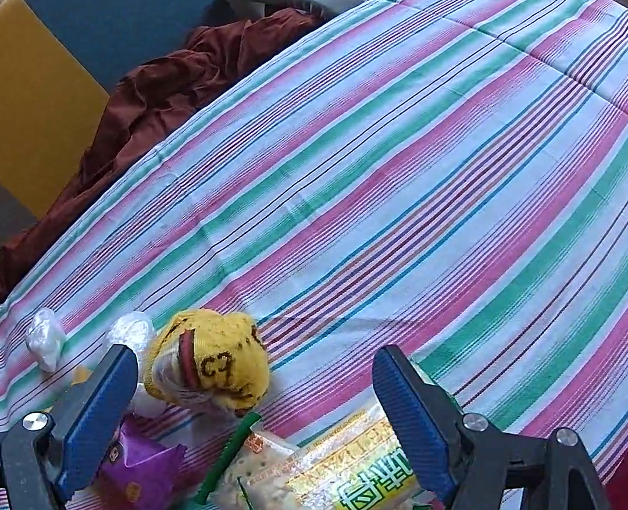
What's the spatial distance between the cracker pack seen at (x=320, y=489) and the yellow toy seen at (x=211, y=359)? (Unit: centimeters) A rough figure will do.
Around 8cm
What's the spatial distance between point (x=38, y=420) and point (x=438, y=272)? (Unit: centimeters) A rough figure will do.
Around 19cm
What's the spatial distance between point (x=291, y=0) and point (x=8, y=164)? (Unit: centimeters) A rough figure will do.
Around 77cm
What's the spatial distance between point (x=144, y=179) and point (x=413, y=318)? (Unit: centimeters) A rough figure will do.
Around 30cm
